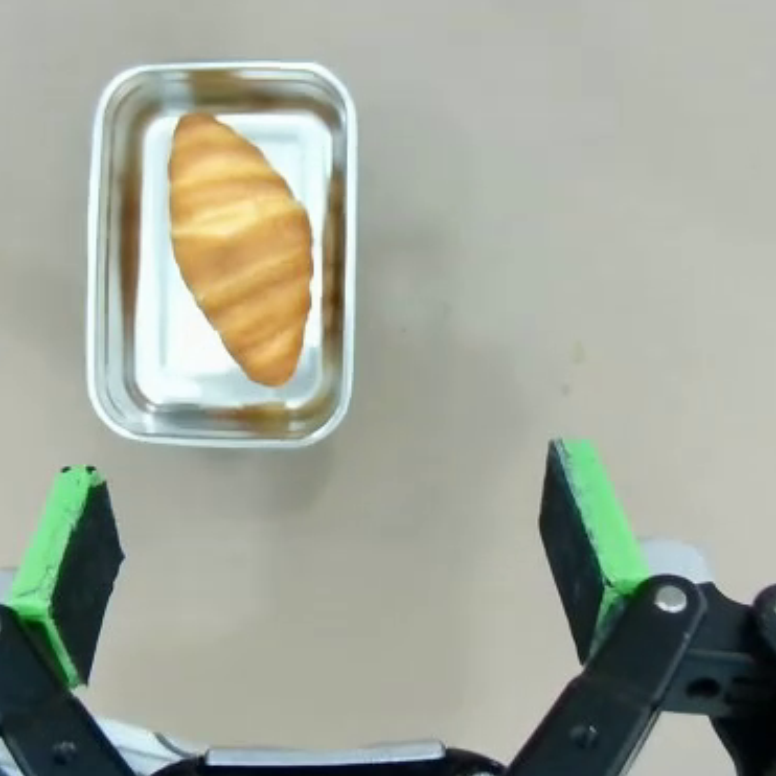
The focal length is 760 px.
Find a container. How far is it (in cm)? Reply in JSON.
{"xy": [162, 379], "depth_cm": 41.0}
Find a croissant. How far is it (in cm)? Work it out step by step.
Pixel: (241, 237)
Edge pixels: (234, 132), (249, 376)
Apparent span = sqrt((249 - 234)**2 + (376 - 132)**2) = 244 px
Real span ~ 12.5 cm
Distance from the camera = focal length * real span / apparent span = 760 * 12.5 / 244 = 38.9 cm
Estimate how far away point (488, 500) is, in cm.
41.0
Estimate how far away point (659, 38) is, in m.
0.408
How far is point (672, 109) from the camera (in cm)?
40.8
